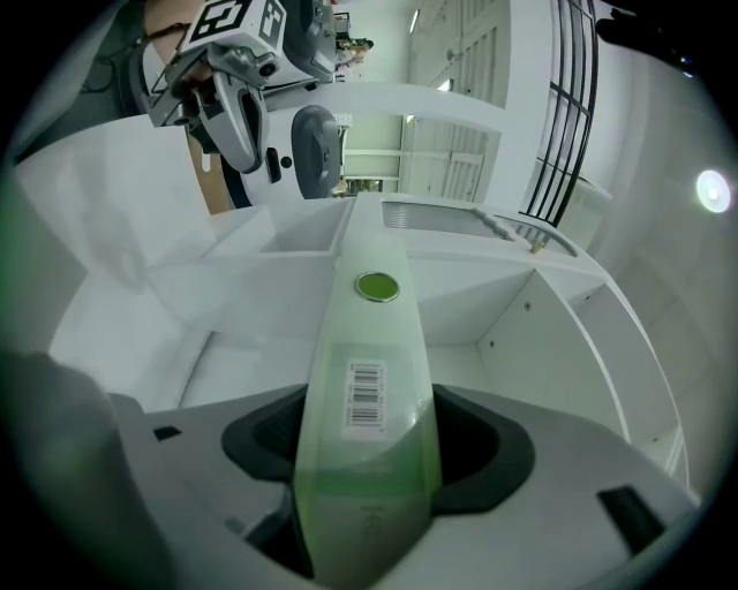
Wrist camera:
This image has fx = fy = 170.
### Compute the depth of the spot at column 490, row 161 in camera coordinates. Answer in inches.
Around 47.6 in

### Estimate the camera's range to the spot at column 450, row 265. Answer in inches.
Around 9.1 in

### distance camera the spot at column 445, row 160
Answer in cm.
Around 215.2 cm

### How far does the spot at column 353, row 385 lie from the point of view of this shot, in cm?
Around 8.3 cm

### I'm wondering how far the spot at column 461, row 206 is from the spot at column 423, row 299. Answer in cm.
Around 29.6 cm

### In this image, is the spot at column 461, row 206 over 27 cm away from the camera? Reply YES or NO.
YES

